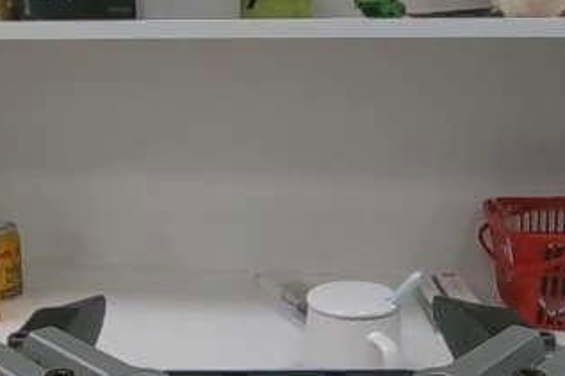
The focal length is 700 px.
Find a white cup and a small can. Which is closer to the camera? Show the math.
White cup: at (352, 316), depth: about 59.9 cm
Small can: at (8, 241), depth: about 86.4 cm
Depths: 59.9 < 86.4
Closer to the camera: white cup
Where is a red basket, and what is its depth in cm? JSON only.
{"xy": [555, 250], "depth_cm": 75.1}
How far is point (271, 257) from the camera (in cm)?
97.3
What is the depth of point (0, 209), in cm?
100.5
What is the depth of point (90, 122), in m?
0.97
